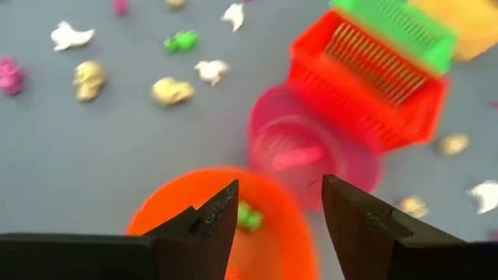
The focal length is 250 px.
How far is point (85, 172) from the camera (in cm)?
19.6
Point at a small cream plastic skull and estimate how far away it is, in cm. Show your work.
Position in the image: (89, 81)
Opposite edges: (89, 61), (89, 100)
Apparent span = 100 - 61 = 39 px
Actual span ≈ 3.6 cm
Distance = focal length · actual span / apparent span = 250 · 3.6 / 39 = 23.1 cm
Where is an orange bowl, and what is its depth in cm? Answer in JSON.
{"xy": [272, 255], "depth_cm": 19.2}
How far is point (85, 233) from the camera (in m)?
0.178
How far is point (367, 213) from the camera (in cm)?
6.9
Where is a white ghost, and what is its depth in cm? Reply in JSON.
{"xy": [234, 12], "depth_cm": 31.8}
